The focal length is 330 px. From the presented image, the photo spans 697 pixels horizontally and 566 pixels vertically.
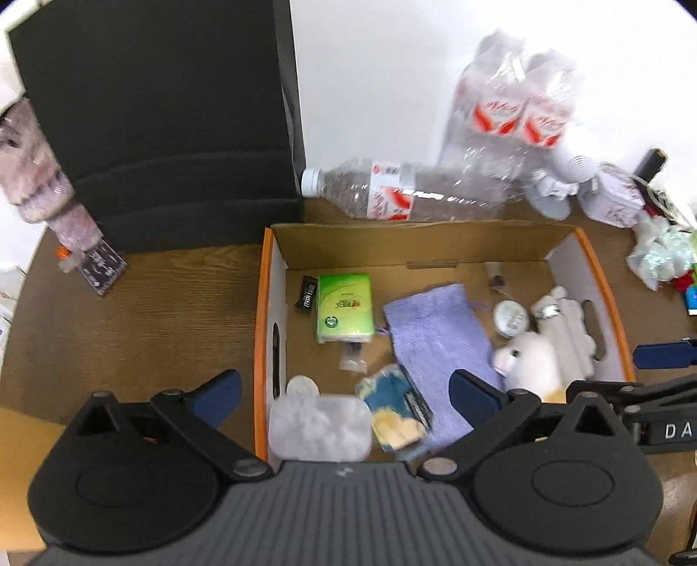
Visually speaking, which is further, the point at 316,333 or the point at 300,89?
the point at 300,89

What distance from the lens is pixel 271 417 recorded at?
0.189 meters

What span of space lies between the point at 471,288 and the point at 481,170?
0.509 ft

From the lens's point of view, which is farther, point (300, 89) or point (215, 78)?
point (300, 89)

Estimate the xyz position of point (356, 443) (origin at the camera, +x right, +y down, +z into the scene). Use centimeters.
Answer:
(0.6, 9.7, 19.3)

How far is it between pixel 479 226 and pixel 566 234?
122 millimetres

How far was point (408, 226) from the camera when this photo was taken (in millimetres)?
284

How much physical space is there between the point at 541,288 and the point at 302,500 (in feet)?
1.202

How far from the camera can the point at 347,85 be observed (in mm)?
307

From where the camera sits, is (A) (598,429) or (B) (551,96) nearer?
(A) (598,429)

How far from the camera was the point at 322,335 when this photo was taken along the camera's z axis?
0.276 m

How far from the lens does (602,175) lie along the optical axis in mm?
356

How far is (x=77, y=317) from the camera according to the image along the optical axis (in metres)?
0.302

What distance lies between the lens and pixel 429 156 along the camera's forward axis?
0.400 m

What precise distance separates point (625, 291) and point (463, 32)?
0.391 meters

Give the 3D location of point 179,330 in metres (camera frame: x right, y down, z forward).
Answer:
(-0.173, 0.039, 0.302)

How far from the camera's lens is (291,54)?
0.250 metres

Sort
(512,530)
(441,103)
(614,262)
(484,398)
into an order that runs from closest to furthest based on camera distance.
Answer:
1. (512,530)
2. (484,398)
3. (441,103)
4. (614,262)

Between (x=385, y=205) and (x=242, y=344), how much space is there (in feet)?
0.659

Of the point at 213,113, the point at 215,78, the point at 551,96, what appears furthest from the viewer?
the point at 551,96

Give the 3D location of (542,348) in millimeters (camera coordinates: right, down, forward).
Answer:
(170, 49, 246)

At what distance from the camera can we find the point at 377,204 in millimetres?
331

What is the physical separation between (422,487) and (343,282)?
25.6 cm
